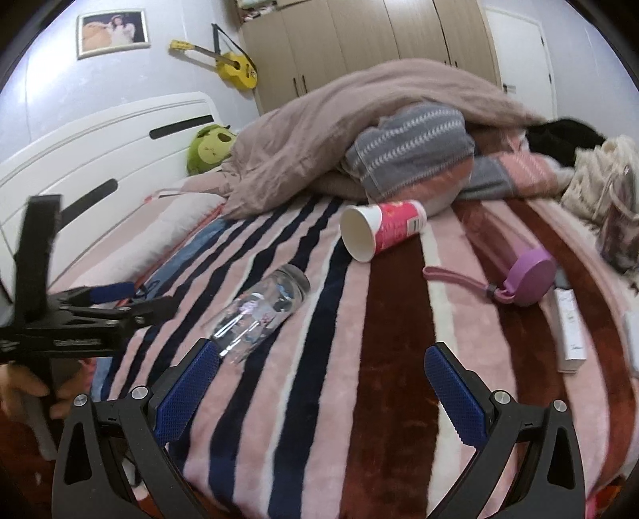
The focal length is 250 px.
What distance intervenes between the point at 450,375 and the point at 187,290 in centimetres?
42.5

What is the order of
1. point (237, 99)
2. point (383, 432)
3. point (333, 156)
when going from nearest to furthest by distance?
point (383, 432)
point (333, 156)
point (237, 99)

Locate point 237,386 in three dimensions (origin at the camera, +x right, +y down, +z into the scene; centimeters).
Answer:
(-8.8, 12.4, 23.6)

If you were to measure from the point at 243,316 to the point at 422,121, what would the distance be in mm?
434

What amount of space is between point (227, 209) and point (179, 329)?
1.297 ft

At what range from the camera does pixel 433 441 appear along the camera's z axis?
14.6cm

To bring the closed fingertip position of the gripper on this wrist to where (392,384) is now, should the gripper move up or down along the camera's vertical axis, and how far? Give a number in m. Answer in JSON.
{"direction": "down", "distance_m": 0.063}

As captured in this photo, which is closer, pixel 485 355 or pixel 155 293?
pixel 485 355

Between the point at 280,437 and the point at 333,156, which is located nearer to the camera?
the point at 280,437

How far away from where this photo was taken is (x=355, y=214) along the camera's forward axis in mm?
322

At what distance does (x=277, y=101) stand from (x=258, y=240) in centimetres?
188.3

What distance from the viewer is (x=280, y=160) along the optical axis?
1.852 feet

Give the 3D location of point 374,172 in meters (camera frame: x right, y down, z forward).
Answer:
(0.103, -0.185, 0.418)

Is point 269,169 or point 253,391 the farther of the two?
point 269,169

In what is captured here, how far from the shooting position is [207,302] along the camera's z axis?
35.7cm

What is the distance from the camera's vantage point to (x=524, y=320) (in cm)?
19.6

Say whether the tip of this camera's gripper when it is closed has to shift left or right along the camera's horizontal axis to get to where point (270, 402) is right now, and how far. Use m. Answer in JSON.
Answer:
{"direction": "left", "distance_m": 0.048}

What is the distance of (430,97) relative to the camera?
392 millimetres

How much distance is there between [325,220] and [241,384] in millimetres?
363

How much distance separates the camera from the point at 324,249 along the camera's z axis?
0.405 meters

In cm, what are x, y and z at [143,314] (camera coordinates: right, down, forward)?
(-11.4, 2.7, 12.9)

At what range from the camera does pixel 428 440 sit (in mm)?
148

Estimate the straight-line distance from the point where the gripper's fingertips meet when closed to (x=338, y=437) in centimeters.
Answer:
11.2

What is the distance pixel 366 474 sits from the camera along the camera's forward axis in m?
0.143

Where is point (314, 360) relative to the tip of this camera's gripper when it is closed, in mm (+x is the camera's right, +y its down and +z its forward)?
(-5, 54, 113)

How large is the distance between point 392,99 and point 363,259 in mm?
366

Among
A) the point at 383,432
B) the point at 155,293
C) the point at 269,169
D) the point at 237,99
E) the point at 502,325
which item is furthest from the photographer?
the point at 237,99
